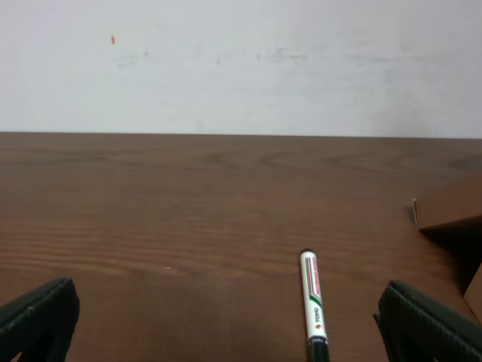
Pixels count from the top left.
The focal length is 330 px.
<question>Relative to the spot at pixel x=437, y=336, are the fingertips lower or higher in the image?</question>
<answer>higher</answer>
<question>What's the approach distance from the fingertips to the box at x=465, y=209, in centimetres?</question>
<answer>approximately 19 centimetres</answer>
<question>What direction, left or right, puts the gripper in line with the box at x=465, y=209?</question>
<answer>right</answer>
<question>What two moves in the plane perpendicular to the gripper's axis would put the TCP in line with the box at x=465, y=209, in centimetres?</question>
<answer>22 centimetres to the right, then 8 centimetres down</answer>
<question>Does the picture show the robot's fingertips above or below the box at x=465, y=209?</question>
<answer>below</answer>
